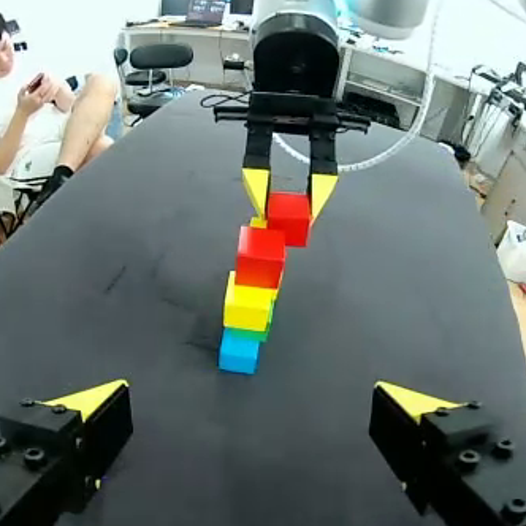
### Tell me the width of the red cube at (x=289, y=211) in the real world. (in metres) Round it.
0.03

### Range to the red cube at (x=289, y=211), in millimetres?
239

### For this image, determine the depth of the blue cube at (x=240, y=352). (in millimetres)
260

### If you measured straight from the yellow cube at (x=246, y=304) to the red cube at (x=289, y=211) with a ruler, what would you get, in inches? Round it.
3

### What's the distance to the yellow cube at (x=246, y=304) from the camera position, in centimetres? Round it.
22

